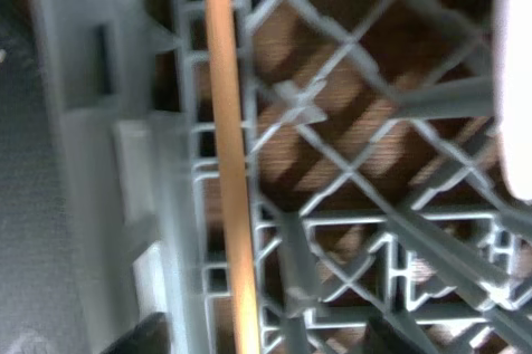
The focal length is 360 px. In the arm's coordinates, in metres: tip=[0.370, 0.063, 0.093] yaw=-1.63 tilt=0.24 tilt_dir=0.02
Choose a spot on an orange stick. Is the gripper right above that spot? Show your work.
Orange stick: pixel (234, 134)
Going straight down, the gripper lands at: (261, 281)
Gap right in the picture: about -0.009 m
Gap up in the picture: about 0.051 m
Picture right, in the arm's axes = (cos(yaw), sin(yaw)) = (cos(-1.63), sin(-1.63)) = (-0.059, -0.998)
Picture up, in the arm's axes = (-sin(yaw), cos(yaw)) = (0.998, -0.059)
Move = gap right * picture right + gap up * picture up = -0.009 * (-0.059, -0.998) + 0.051 * (0.998, -0.059) = (0.051, 0.006) m
New position = tip + move = (0.370, 0.063) + (0.051, 0.006) = (0.421, 0.069) m
Distance to move = sqrt(0.051^2 + 0.006^2) = 0.051 m
Lined up (within 0.02 m)? 0.051 >= 0.02, so no
